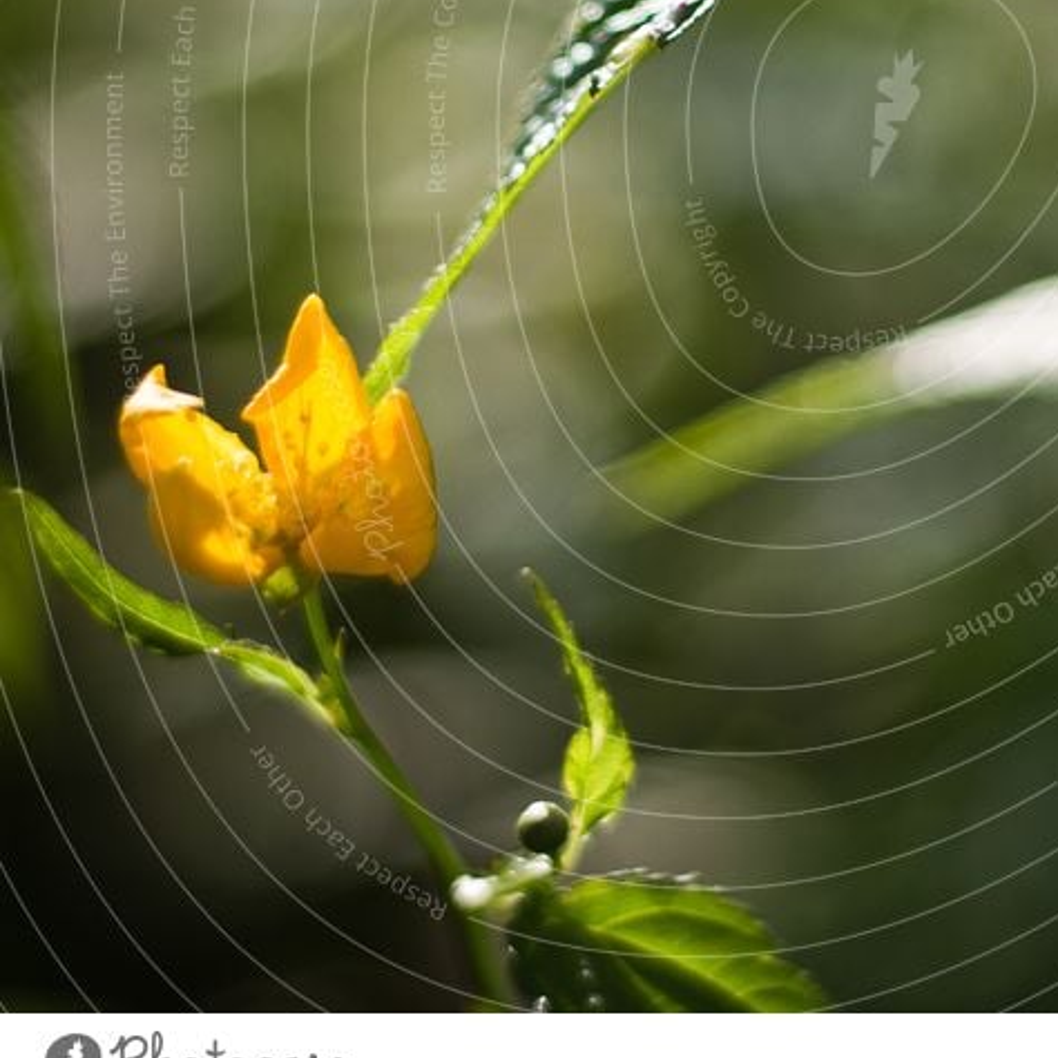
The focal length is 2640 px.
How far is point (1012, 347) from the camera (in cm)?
19.5
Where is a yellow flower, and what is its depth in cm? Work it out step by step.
Pixel: (297, 474)
Opposite edges: (126, 456), (431, 483)
Size in the image = sqrt((431 - 126)^2 + (483 - 456)^2) = 306 px
True size ≈ 1.8 cm
Depth = focal length * true size / size in the image = 2640 * 1.8 / 306 = 15.5 cm
